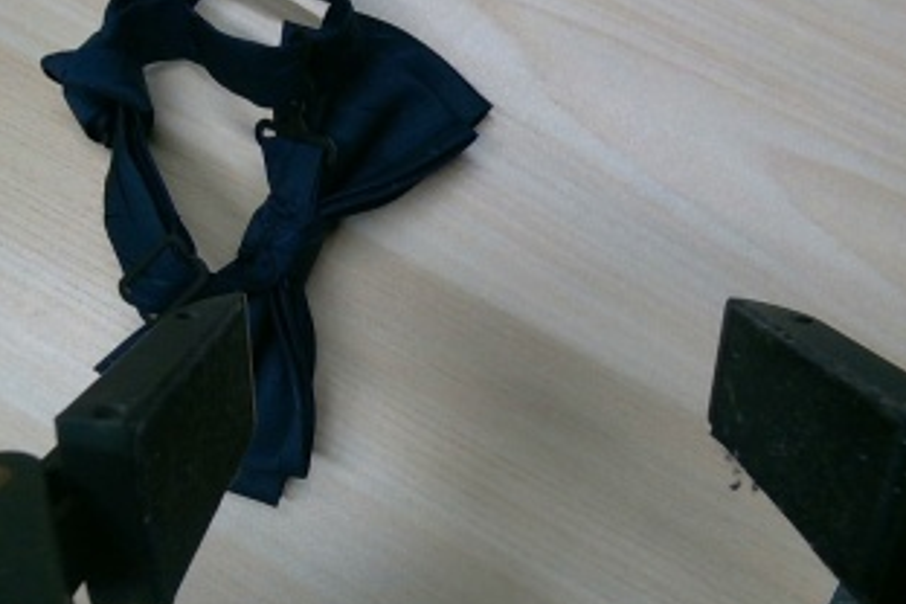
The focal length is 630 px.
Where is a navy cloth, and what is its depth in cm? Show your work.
Location: (378, 111)
Opposite edges: (138, 303), (405, 36)
Span in the image = sqrt((405 - 138)^2 + (303 - 36)^2) = 378 px
Actual span: about 9.0 cm
Depth = focal length * actual span / span in the image = 630 * 9.0 / 378 = 15.0 cm
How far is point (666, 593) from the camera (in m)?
0.147
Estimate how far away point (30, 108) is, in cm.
16.7
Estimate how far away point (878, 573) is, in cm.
6.8
